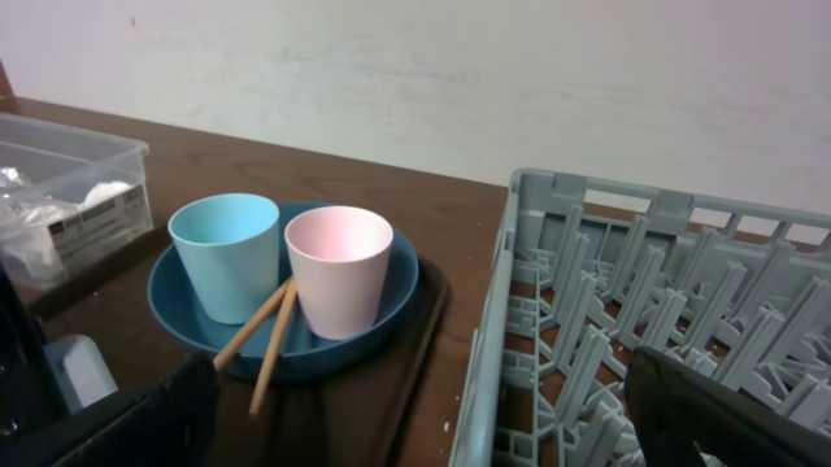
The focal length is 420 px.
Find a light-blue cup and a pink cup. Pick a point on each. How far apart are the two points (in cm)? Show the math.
Light-blue cup: pixel (223, 227), depth ≈ 33.2 cm
Pink cup: pixel (339, 235), depth ≈ 32.7 cm
Gap in the image plane ≈ 9.3 cm
Depth gap = 33.2 - 32.7 = 0.5 cm
Distance = √(gap in the image plane² + depth gap²) = √(9.3² + 0.5²) = 9.3 cm
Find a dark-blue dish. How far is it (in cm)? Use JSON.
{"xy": [313, 356], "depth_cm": 26.5}
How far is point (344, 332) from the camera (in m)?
0.304
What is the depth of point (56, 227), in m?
0.327
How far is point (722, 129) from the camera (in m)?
0.488
